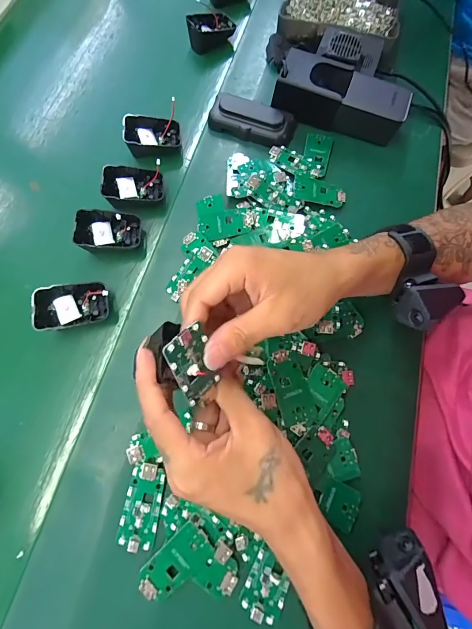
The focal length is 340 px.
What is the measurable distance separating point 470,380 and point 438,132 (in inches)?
11.98

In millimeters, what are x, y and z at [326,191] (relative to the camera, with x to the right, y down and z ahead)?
(106, -148, 385)

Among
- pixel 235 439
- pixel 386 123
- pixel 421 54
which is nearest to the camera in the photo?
pixel 235 439

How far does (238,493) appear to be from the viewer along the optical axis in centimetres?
23.3

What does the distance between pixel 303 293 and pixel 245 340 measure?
5.2 centimetres

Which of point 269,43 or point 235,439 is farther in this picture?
point 269,43

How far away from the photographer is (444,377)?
412 millimetres

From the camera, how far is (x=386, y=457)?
0.345m

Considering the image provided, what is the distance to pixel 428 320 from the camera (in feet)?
0.906

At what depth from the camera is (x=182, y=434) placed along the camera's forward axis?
230 mm

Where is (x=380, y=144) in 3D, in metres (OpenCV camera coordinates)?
(0.184, -0.219, 0.407)

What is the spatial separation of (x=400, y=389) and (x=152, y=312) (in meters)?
0.261

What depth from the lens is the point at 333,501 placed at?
33.6 cm

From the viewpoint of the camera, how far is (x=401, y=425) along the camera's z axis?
1.160ft

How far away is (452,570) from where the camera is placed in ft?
1.336

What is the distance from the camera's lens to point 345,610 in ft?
0.829

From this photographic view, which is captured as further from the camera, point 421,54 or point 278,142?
point 421,54

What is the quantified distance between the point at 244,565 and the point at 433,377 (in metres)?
0.265

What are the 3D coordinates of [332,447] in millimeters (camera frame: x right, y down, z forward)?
(85, 111, 343)

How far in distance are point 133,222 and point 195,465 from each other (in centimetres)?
26.4

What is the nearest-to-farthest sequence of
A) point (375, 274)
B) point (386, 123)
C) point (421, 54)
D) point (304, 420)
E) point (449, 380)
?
point (375, 274), point (304, 420), point (386, 123), point (449, 380), point (421, 54)

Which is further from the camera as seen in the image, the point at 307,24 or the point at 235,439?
the point at 307,24

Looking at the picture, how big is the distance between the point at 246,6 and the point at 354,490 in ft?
2.181
